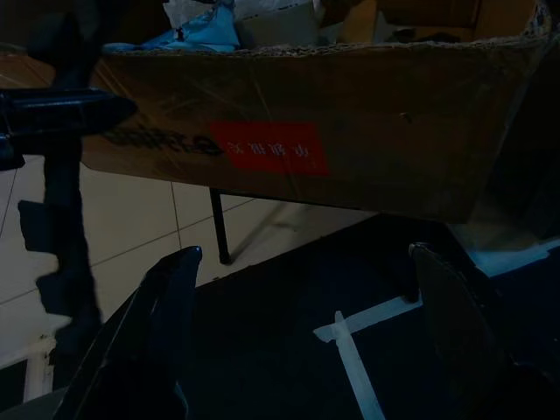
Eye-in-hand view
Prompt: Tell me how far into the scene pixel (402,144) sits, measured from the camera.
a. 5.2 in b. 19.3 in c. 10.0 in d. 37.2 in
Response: c

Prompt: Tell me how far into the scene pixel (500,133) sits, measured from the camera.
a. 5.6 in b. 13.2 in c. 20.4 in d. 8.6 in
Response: d

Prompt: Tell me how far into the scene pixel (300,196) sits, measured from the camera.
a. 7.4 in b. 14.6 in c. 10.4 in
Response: b

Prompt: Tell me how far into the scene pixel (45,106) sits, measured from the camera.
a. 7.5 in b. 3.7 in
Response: a

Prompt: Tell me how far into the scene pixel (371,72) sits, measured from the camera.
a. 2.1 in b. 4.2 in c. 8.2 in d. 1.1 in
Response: c

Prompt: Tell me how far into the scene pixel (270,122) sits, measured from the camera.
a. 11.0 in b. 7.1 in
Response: a

